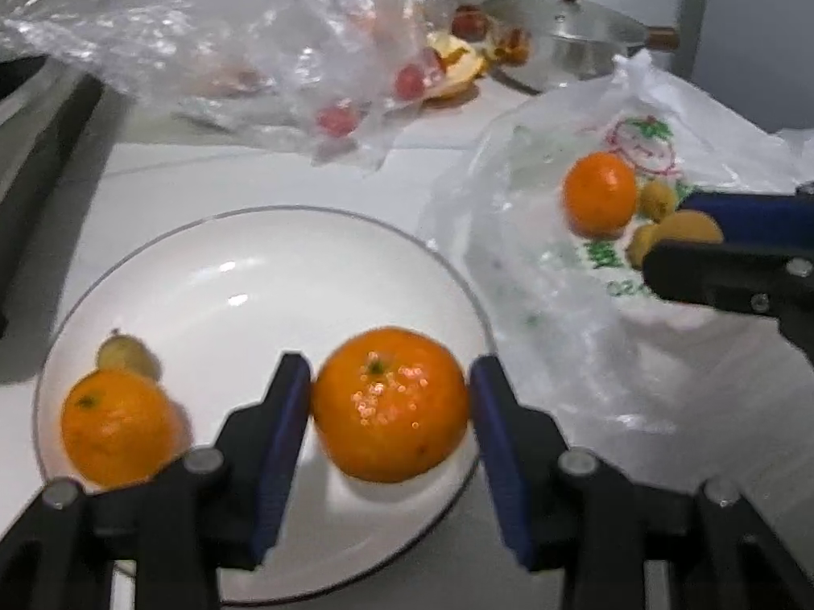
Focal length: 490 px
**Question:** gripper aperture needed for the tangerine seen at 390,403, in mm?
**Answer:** 38 millimeters

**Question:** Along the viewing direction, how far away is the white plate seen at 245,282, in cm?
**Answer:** 22 centimeters

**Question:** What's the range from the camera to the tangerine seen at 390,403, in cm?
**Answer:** 11 centimeters

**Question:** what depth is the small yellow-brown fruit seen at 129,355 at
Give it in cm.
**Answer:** 17 centimeters

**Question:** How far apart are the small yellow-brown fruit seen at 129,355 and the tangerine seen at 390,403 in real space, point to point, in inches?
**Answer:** 5 inches

